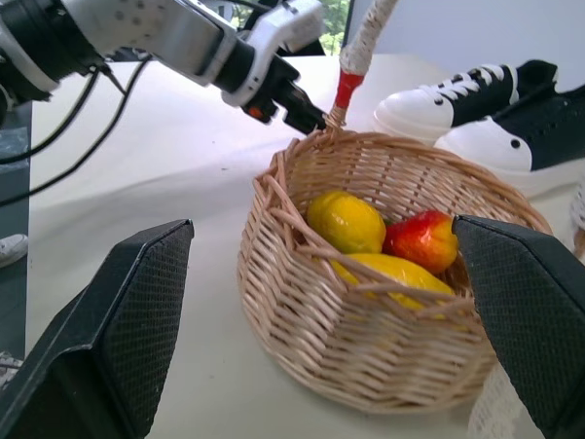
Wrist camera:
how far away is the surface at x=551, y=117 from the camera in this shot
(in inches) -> 18.6in
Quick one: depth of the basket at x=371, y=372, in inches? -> 8.4in
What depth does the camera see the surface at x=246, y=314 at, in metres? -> 0.266m
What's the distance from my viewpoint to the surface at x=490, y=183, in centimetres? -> 31.6cm
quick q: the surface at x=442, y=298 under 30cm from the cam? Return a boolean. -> True
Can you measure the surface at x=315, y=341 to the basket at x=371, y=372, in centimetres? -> 3.5cm
